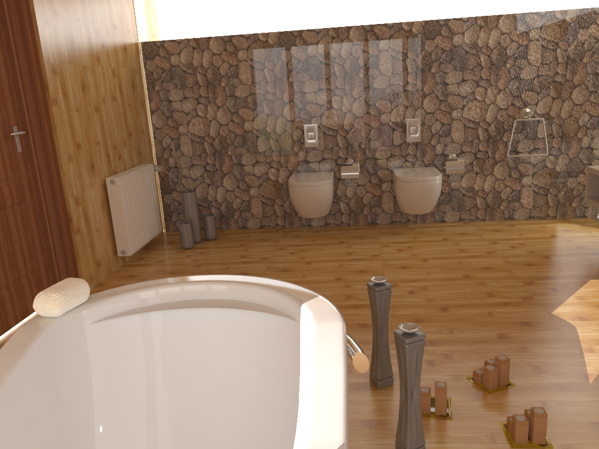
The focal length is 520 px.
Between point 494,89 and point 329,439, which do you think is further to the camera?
point 494,89

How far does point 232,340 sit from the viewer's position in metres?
1.61

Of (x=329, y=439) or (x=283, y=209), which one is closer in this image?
(x=329, y=439)

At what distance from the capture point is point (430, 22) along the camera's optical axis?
4210 mm

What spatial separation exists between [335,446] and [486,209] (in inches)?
156

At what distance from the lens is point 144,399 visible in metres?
1.60

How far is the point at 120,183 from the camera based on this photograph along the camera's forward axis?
379 cm

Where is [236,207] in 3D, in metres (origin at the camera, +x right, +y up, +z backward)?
(-0.59, 0.16, -4.79)

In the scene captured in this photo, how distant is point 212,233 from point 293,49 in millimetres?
1712

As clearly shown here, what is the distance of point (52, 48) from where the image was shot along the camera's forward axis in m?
3.21

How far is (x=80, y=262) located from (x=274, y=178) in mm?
1866

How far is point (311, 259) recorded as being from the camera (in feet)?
12.7

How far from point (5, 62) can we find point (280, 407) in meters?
2.66

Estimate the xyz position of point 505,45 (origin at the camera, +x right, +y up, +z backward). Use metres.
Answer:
(1.67, 1.45, -4.20)

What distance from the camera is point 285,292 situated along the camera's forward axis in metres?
1.49

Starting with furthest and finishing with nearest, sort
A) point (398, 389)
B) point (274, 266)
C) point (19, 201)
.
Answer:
point (274, 266) > point (19, 201) > point (398, 389)

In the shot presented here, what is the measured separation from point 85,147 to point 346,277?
1.99 meters

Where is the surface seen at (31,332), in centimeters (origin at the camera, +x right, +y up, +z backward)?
(-69, -28, -135)

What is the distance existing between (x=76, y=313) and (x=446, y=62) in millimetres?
3720

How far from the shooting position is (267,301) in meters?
1.53

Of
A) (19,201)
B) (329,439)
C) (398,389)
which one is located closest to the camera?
(329,439)

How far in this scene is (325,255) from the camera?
13.0 ft
